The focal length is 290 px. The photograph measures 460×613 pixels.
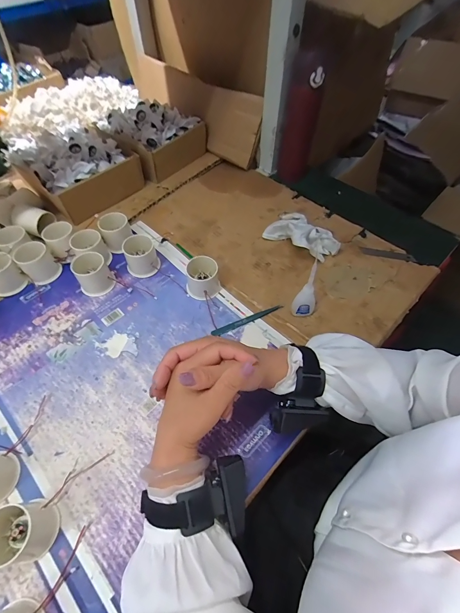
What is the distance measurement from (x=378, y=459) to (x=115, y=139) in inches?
28.66

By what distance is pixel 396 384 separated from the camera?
13.64 inches

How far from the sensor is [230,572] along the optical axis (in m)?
0.254

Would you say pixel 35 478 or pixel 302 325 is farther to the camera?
pixel 302 325

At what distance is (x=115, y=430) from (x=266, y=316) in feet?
0.900

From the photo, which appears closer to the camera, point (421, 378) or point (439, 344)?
point (421, 378)

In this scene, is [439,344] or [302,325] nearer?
[302,325]

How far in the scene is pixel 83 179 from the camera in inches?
21.18

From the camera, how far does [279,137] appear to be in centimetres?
64.9

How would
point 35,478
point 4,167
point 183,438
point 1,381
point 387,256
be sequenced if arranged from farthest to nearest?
point 4,167, point 387,256, point 1,381, point 35,478, point 183,438

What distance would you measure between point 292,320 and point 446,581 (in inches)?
12.94

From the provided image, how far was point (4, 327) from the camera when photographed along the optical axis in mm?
439

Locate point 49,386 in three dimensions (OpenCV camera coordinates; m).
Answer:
(-0.252, 0.113, 0.394)

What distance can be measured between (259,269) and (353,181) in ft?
2.677

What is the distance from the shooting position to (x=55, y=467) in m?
0.343

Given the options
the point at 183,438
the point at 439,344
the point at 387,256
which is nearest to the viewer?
the point at 183,438

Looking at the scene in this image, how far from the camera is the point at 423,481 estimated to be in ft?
0.802

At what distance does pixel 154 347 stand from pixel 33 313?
0.208m

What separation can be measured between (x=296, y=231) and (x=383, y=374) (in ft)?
0.920

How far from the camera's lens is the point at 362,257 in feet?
1.797

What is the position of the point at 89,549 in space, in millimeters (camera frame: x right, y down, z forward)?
(-152, 264, 301)

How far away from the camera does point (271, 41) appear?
0.529 meters

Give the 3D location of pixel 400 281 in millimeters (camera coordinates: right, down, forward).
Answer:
(298, -42, 520)
